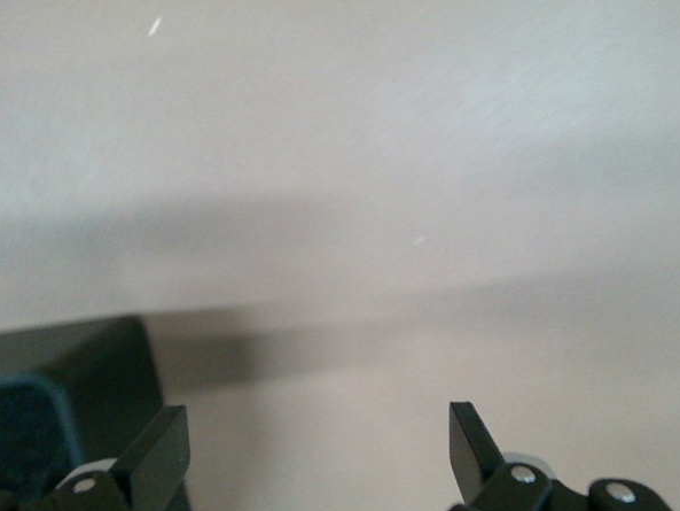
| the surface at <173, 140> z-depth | 25.5 cm |
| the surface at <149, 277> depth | 27.2 cm |
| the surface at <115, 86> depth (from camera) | 24.9 cm |
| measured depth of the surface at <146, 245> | 26.8 cm |
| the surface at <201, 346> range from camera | 28.0 cm |
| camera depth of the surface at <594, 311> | 27.7 cm |
